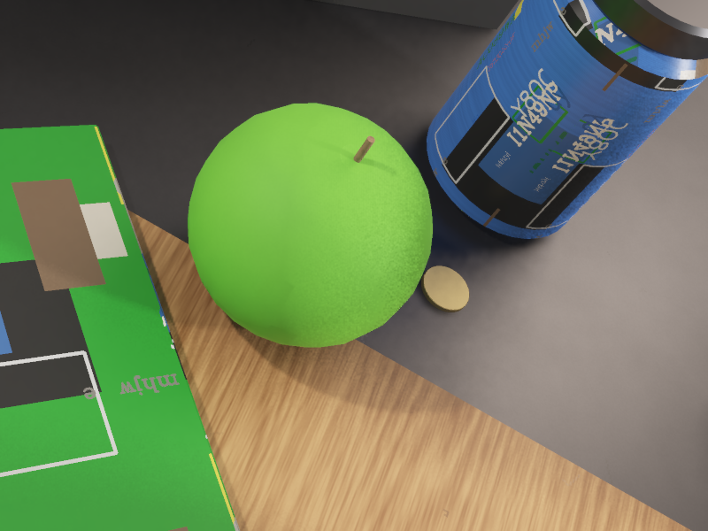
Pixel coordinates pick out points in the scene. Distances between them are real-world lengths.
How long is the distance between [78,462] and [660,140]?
1.070 ft

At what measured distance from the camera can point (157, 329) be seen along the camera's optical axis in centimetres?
41.4

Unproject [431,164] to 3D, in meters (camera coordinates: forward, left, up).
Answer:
(0.512, -0.030, 0.039)

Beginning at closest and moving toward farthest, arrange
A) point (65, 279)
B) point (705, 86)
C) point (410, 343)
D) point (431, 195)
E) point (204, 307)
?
1. point (65, 279)
2. point (204, 307)
3. point (410, 343)
4. point (431, 195)
5. point (705, 86)

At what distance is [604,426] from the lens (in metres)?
0.485

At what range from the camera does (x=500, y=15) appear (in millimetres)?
577

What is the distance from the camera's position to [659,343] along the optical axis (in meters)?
0.521

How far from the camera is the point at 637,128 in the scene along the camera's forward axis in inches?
18.17

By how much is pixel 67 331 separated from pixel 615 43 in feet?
0.654

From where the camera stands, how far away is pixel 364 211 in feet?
1.291

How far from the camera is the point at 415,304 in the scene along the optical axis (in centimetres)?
47.8

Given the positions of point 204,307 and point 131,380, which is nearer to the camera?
point 131,380

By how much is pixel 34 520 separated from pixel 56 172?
0.399ft

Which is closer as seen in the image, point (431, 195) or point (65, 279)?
point (65, 279)

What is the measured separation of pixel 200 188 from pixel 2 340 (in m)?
0.076

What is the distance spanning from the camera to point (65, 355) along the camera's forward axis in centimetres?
39.5

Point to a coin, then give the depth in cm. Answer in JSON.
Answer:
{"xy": [445, 288], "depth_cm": 48.6}

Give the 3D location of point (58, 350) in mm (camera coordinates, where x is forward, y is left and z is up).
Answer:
(395, 89, -26)
